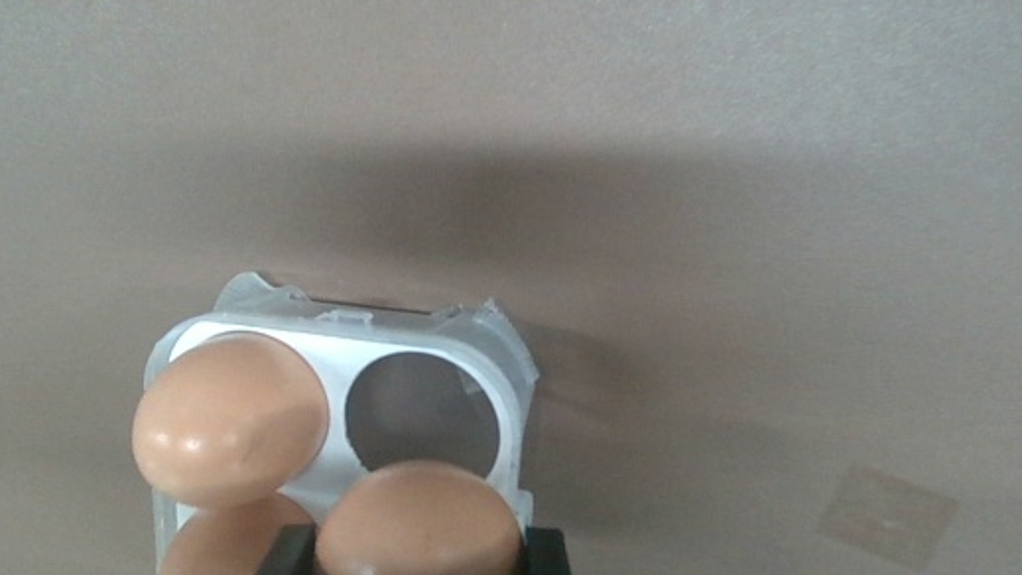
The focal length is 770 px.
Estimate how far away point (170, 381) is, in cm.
18.3
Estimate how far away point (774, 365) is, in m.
0.201
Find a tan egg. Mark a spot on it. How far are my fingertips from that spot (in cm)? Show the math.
Where the fingertips would meet: at (425, 573), depth ~ 16.4 cm
Tan egg: at (231, 420), depth ~ 18.0 cm
Forward = object depth - fingertip depth = 18.0 - 16.4 = 1.6 cm
Right of the fingertips ~ -4.7 cm
Down from the fingertips ~ -3.0 cm
Total distance = sqrt(forward**2 + right**2 + down**2) = sqrt(1.6**2 + (-4.7)**2 + (-3.0)**2) = 5.8 cm
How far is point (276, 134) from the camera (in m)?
0.216
